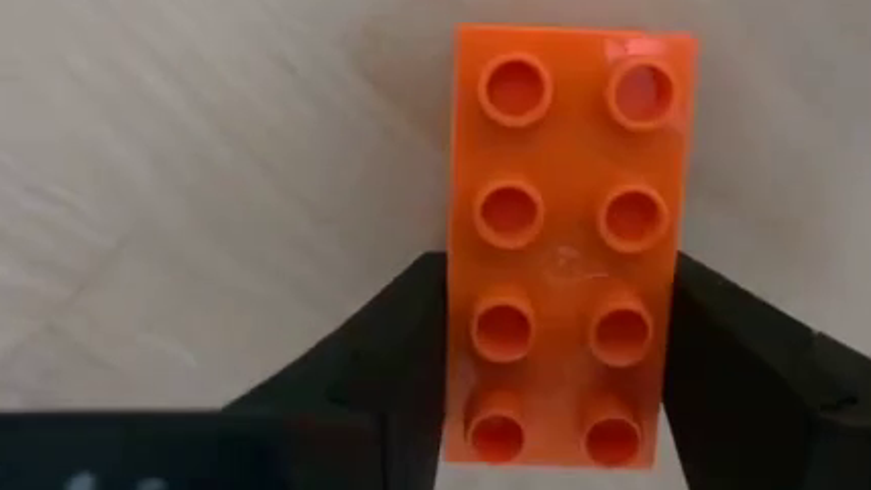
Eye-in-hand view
Can you estimate how long the orange-red block is? About 6.2 cm
the depth at the orange-red block? About 8.7 cm
I'm about to grab the orange-red block. How wide is it? About 3.1 cm
